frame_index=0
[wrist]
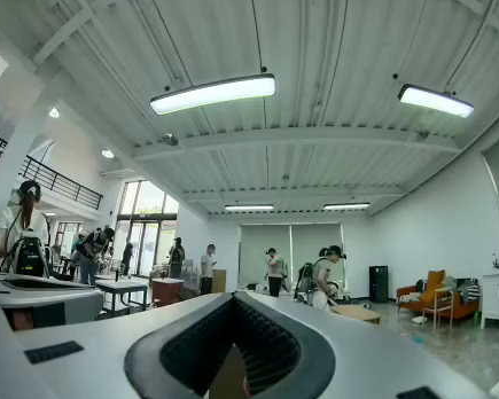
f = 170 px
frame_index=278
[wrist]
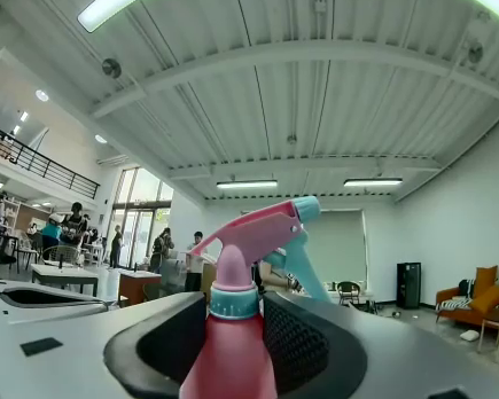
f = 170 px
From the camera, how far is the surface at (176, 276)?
4.03 m
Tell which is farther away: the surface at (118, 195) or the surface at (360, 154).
The surface at (118, 195)
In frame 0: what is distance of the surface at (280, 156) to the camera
2.86 m
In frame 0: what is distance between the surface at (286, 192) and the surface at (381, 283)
3.91 m
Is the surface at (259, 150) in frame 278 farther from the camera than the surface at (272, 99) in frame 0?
Yes
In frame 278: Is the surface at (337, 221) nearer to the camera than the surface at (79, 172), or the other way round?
The surface at (337, 221)
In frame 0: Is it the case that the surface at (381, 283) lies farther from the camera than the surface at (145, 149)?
Yes
